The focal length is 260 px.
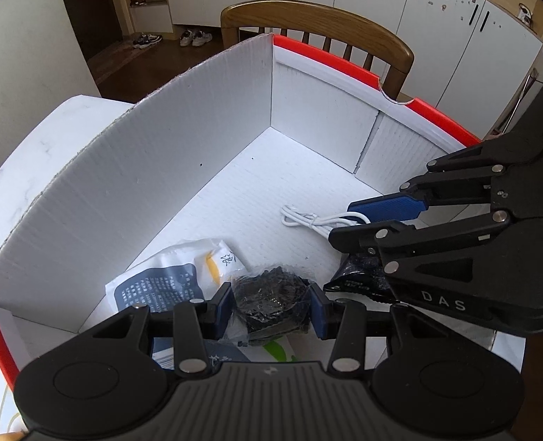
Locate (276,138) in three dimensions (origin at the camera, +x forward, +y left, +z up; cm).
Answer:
(25.6, -0.5, 8.3)

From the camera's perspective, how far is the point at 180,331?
0.076 m

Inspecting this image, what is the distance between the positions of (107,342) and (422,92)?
1842mm

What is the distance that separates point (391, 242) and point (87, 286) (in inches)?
7.86

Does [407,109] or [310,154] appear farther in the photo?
[310,154]

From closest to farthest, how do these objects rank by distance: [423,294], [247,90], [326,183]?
1. [423,294]
2. [247,90]
3. [326,183]

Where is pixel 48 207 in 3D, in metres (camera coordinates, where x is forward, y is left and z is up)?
(0.102, 0.119, 0.008)

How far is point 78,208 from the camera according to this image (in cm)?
12.2

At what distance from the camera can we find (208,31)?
178.7 centimetres

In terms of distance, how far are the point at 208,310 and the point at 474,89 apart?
1.802 m

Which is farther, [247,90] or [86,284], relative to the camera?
[247,90]

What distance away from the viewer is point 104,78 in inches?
63.94

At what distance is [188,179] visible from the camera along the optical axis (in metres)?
0.203

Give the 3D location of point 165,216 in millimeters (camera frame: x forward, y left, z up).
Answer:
(201, 87, 3)

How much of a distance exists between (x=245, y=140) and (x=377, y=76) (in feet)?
0.446

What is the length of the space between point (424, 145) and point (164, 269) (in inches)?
7.73

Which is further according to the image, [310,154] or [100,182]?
[310,154]

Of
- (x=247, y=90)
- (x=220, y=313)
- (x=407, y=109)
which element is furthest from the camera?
(x=247, y=90)

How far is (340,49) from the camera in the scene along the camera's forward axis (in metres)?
1.300

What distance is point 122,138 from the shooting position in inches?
5.03

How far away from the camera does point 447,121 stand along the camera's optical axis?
13.6 centimetres

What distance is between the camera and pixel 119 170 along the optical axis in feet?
0.450

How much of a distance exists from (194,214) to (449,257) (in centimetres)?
18.7
